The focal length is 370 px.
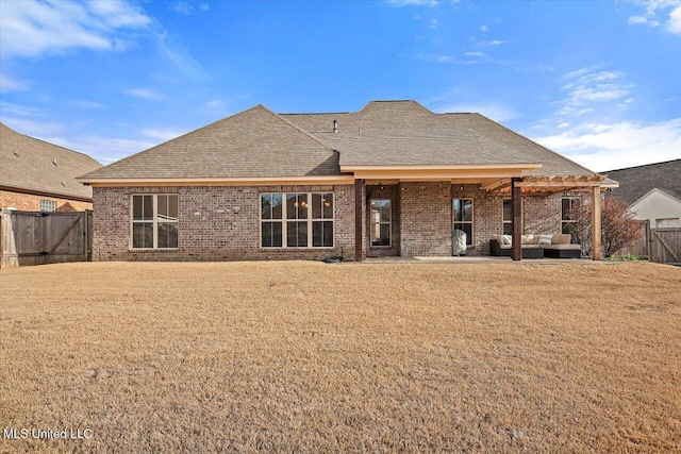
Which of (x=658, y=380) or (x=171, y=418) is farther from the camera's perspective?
(x=658, y=380)

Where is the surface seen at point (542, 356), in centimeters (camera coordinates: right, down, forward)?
(265, 170, 491)

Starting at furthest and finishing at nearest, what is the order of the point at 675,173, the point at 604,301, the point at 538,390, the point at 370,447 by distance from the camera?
the point at 675,173 > the point at 604,301 > the point at 538,390 > the point at 370,447

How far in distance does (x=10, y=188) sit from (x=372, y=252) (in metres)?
16.5

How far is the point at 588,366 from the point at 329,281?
5.90 metres

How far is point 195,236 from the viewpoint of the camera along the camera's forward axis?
13.5 metres

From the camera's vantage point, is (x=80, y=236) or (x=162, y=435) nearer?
(x=162, y=435)

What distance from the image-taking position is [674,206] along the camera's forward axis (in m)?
23.9

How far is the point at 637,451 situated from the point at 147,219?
14338 millimetres

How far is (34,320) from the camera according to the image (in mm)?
6426

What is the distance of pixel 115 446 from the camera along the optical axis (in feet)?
9.89

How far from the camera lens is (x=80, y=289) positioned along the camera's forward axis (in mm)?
8781

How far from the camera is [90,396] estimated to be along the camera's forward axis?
381 cm

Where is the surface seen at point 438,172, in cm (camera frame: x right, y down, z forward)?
(333, -184, 1267)

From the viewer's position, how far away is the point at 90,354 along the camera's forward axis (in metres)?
4.91

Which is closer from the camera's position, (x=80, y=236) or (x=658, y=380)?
(x=658, y=380)

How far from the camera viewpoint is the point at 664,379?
4.29 m

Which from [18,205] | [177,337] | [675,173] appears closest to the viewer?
[177,337]

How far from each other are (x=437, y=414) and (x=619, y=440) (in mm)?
1460

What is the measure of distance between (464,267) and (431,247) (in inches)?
149

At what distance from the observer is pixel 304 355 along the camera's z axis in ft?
16.1

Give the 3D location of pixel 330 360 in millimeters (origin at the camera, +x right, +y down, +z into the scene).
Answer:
(-128, 1693, 4727)

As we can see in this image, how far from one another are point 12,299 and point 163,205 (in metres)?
6.18
